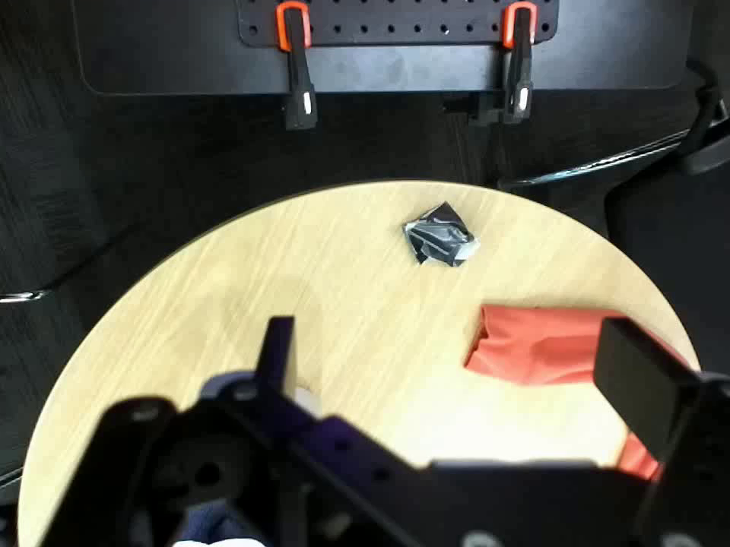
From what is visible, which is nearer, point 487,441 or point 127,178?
point 487,441

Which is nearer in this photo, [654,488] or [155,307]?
[654,488]

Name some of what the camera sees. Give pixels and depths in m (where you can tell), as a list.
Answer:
- black cart (175, 57): 0.536 m
- crumpled dark wrapper (441, 238): 0.619 m
- mug (308, 399)

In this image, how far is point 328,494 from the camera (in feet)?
0.278

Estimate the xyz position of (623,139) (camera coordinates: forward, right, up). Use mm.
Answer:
(1448, 652, 340)

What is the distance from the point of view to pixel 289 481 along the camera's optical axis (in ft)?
0.308

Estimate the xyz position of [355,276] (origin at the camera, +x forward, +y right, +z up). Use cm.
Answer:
(63.1, -1.1, -0.3)

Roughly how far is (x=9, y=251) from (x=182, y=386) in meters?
0.868

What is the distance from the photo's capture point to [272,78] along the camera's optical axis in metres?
0.559

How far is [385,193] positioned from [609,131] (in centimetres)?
104.7

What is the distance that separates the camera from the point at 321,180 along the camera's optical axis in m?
1.326

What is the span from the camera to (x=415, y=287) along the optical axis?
65.0cm

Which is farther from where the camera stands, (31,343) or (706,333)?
(31,343)

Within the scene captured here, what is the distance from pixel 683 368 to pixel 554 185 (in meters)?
1.363

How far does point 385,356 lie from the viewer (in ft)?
2.194

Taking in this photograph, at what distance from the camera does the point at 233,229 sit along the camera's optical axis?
58.9 cm

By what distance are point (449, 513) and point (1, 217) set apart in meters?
1.408

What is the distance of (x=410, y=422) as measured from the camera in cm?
70.4
